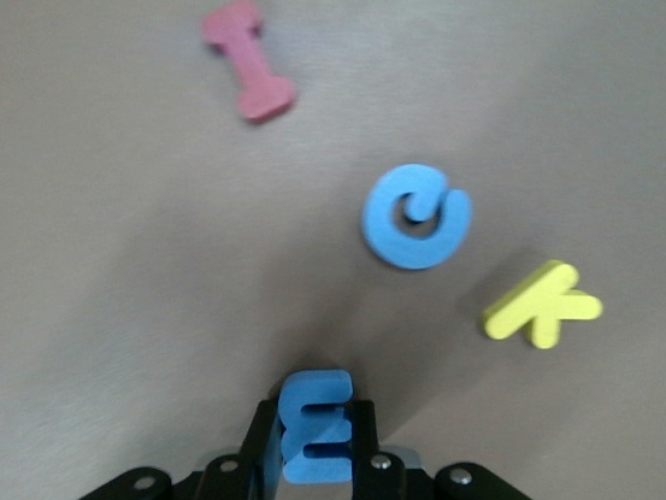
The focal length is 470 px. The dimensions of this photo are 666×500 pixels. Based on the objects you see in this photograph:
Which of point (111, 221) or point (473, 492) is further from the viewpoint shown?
point (111, 221)

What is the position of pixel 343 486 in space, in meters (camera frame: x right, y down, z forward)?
(0.004, 0.082, 0.161)

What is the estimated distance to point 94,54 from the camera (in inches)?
5.60

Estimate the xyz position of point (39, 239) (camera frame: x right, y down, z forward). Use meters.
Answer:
(-0.093, -0.003, 0.150)

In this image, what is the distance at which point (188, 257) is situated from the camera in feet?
0.494

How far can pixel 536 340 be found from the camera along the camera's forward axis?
0.148m

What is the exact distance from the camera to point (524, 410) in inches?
6.20

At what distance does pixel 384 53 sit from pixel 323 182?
0.142 feet

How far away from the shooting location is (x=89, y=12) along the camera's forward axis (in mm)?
141

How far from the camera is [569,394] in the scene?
0.157m

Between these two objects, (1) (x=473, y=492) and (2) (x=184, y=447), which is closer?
(1) (x=473, y=492)

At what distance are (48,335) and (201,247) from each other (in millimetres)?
59

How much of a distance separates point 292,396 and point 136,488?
0.052 meters

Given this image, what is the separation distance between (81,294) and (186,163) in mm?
55

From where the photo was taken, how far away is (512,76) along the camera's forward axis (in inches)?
5.62

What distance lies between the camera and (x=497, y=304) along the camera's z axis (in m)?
0.151

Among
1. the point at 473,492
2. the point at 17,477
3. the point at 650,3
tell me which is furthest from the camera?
the point at 17,477
